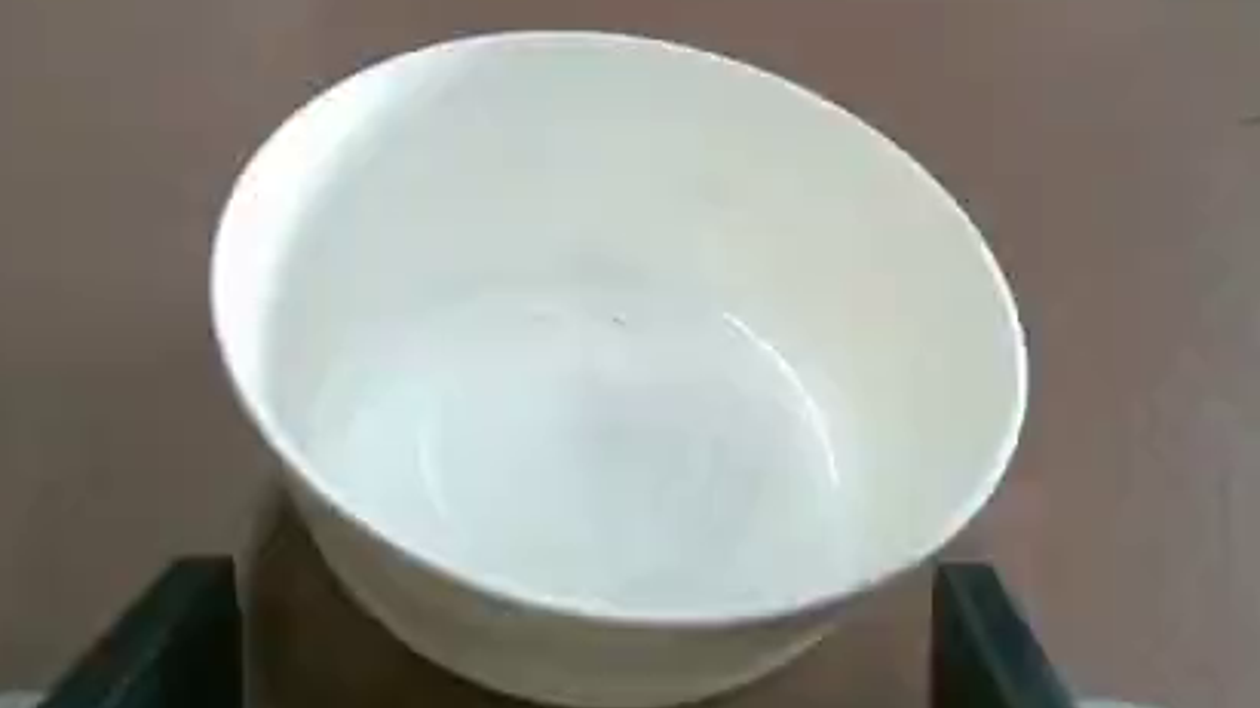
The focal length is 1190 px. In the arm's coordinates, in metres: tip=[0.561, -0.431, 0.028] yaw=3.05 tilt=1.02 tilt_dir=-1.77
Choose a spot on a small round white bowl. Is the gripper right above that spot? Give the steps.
Small round white bowl: at (620, 360)
Spot straight below the gripper: (567, 691)
Gap right in the picture ~ 0.004 m
Gap up in the picture ~ 0.055 m
Picture right, in the arm's axes = (cos(yaw), sin(yaw)) = (cos(3.05), sin(3.05)) = (-0.996, 0.091)
Picture up, in the arm's axes = (-sin(yaw), cos(yaw)) = (-0.091, -0.996)
Move = gap right * picture right + gap up * picture up = 0.004 * (-0.996, 0.091) + 0.055 * (-0.091, -0.996) = (-0.009, -0.054) m
Target = tip + move = (0.561, -0.431) + (-0.009, -0.054) = (0.552, -0.485) m
Distance to move = sqrt((-0.009)**2 + (-0.054)**2) = 0.055 m
Lined up (within 0.02 m)? 0.055 >= 0.02, so no
